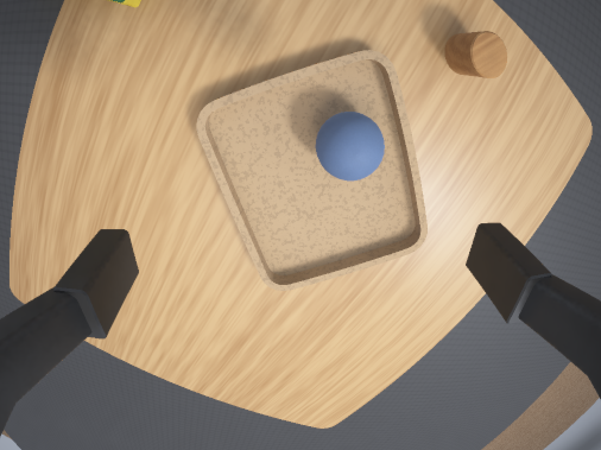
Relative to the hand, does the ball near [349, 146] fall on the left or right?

right

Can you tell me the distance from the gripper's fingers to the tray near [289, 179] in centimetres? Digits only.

12.8

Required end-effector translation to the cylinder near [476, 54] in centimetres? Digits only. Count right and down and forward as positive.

(10.4, -6.2, 9.5)

